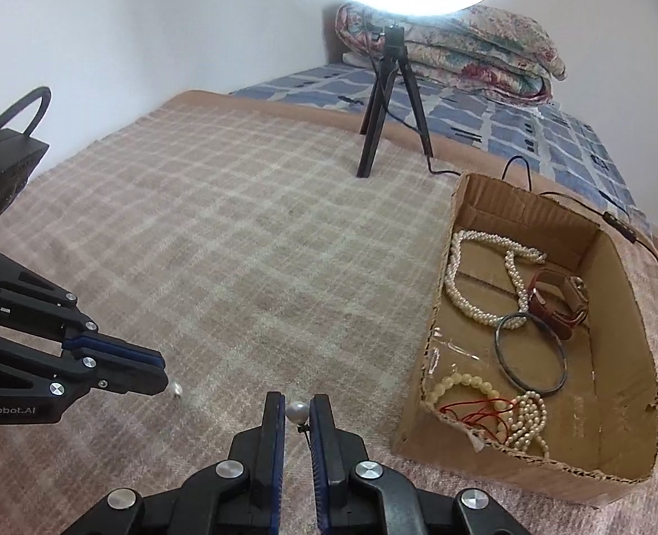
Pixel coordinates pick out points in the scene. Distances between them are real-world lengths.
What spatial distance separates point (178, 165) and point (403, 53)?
32.6 centimetres

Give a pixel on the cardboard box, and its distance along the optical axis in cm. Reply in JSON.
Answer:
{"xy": [541, 476], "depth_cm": 12.5}

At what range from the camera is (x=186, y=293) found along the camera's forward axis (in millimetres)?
259

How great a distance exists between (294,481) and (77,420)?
0.505ft

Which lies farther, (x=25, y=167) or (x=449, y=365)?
(x=449, y=365)

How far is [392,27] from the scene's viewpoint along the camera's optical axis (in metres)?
0.349

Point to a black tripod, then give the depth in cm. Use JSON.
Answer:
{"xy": [378, 126], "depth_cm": 40.6}

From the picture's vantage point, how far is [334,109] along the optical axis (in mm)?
633

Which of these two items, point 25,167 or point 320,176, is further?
point 320,176

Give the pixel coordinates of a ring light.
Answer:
(407, 8)

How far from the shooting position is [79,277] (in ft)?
0.885

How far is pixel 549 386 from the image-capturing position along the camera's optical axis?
0.677ft

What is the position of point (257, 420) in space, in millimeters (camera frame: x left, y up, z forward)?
(42, -91, 191)

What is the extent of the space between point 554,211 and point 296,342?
0.280 meters

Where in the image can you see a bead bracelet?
(457, 386)

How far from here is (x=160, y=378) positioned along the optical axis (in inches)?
6.58

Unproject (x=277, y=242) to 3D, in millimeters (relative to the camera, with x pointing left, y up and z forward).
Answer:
(46, 23, 310)

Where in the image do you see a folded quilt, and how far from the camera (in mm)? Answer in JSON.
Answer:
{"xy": [485, 48], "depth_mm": 837}

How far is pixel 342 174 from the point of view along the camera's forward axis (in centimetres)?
41.2

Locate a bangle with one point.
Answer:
(531, 352)

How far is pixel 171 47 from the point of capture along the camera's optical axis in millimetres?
581

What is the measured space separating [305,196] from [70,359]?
288 mm

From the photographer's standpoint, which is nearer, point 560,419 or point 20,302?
point 20,302
